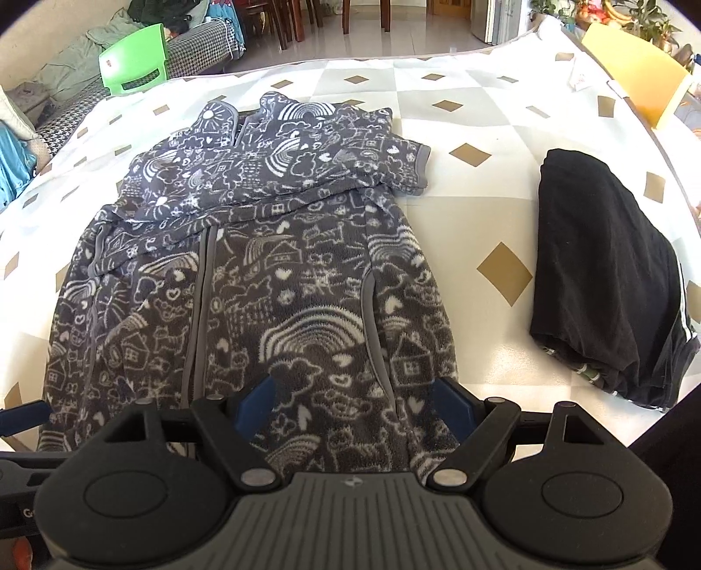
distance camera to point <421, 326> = 21cm
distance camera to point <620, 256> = 24cm
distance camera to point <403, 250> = 25cm
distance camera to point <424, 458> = 17cm
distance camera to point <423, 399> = 20cm
